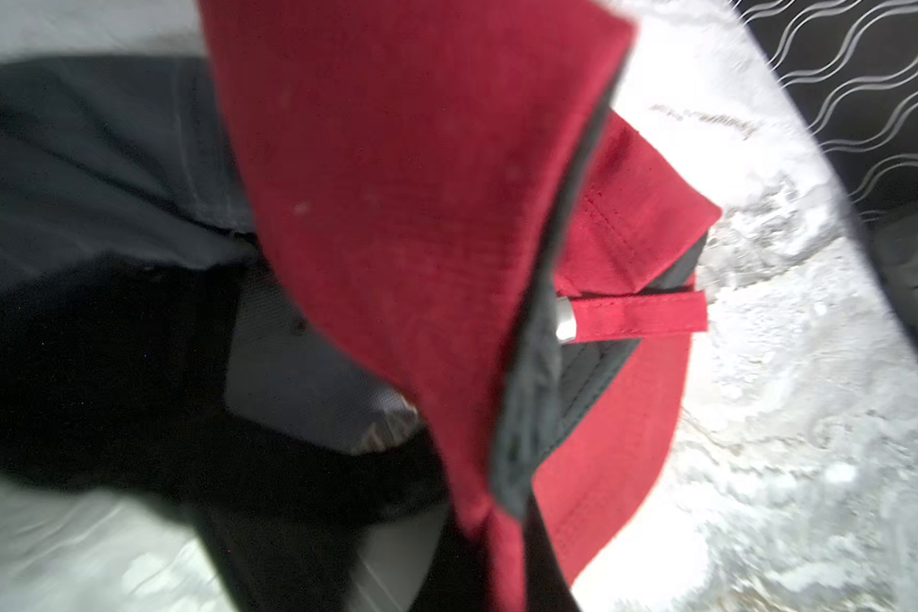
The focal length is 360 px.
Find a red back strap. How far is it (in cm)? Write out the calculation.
Pixel: (642, 312)
Endpoints: (636, 295), (641, 338)
Apparent size = sqrt((641 - 636)^2 + (338 - 295)^2) = 43 px
Actual size: about 1.7 cm
Distance = focal length * actual size / apparent size = 360 * 1.7 / 43 = 14.2 cm
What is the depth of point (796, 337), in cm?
27.1
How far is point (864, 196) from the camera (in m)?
0.386
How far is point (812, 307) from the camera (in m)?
0.287
